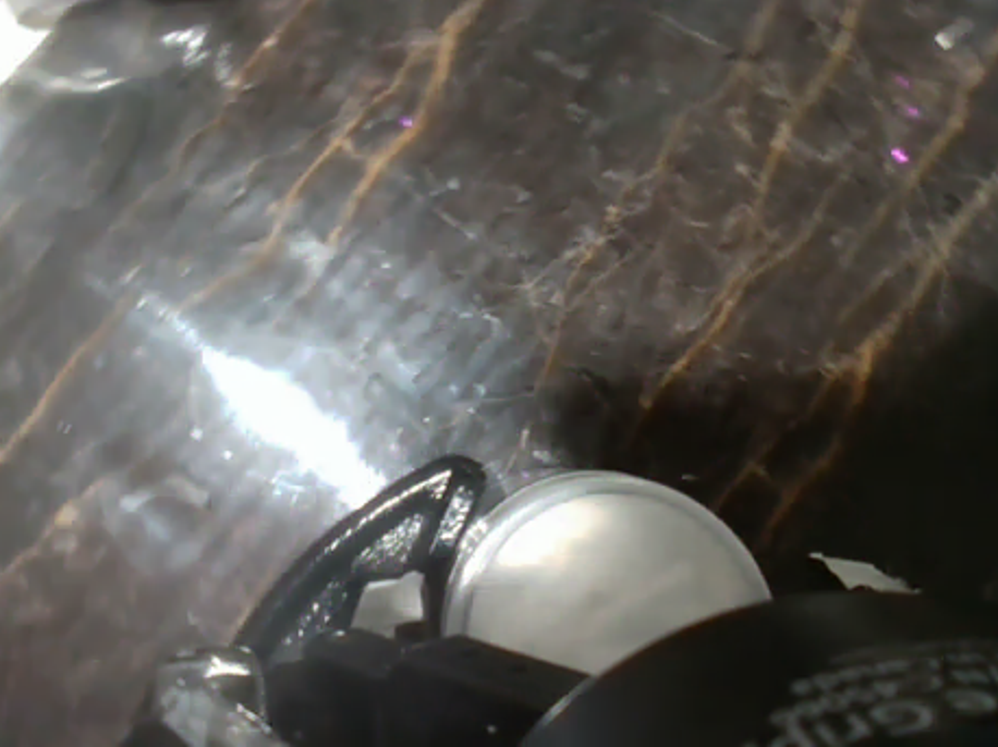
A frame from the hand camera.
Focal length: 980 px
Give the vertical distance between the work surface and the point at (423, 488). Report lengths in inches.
0.8 inches
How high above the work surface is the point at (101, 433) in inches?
0.0 inches
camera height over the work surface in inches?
10.9 inches
